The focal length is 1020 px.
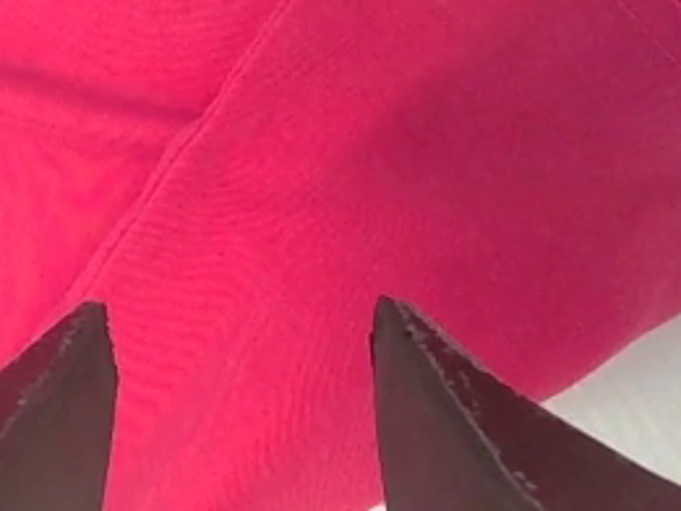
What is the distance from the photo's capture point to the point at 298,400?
247 millimetres

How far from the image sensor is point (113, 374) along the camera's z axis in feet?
0.482

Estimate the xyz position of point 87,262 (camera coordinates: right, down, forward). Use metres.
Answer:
(-0.070, 0.002, 0.275)

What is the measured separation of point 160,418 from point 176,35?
0.102m

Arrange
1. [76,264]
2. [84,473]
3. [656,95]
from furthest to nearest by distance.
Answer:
[76,264] → [656,95] → [84,473]

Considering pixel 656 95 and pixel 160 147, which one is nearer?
pixel 656 95

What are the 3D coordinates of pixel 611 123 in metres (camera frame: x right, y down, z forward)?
(0.050, -0.025, 0.194)

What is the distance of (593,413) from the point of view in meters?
0.219

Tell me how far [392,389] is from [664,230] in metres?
0.085

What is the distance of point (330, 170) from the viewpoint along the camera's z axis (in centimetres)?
22.7

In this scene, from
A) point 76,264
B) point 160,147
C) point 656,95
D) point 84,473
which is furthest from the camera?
point 76,264

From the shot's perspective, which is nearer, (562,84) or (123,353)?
(562,84)

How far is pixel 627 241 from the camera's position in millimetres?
199

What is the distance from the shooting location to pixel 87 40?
10.01 inches

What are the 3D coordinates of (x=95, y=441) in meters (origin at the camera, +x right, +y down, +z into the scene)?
(-0.031, 0.024, 0.128)

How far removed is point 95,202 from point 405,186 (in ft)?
0.305

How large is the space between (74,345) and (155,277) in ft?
0.458

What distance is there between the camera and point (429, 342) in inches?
4.96

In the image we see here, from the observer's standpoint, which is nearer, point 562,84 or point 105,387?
point 105,387

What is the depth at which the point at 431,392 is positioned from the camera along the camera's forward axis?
108mm

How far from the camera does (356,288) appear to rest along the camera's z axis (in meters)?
0.232

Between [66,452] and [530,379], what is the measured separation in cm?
12.9

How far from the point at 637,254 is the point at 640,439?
4.1 cm
